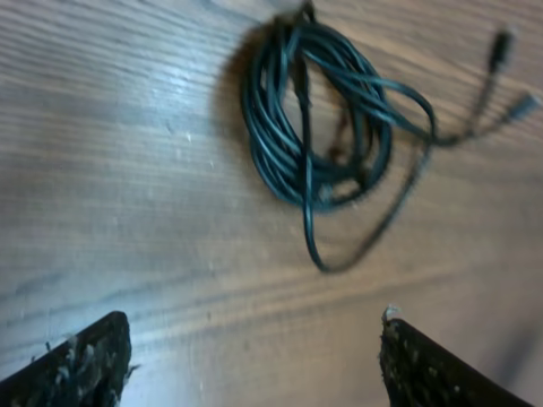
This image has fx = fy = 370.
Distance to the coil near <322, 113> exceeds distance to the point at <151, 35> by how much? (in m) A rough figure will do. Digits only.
0.05
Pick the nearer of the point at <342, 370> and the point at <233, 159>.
point at <233, 159>
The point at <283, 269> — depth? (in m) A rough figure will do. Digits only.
0.25
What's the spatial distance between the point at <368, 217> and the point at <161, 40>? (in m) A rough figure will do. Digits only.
0.18
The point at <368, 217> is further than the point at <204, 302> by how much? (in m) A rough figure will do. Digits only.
0.04
